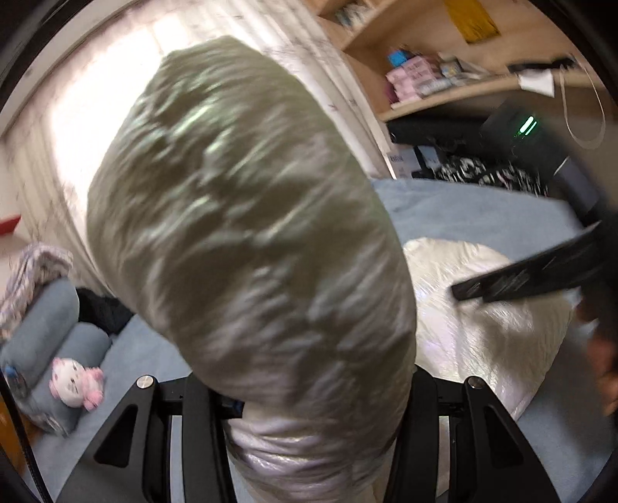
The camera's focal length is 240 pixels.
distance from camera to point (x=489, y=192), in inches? It's about 16.7 inches away.
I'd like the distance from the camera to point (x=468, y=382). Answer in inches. Close to 2.6 inches.
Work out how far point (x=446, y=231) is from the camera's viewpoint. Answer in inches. It's roughly 15.6 inches from the lens.
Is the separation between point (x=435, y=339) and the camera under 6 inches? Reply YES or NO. NO
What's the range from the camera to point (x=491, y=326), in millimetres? I'd say 181 millimetres.
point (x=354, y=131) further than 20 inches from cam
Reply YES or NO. YES
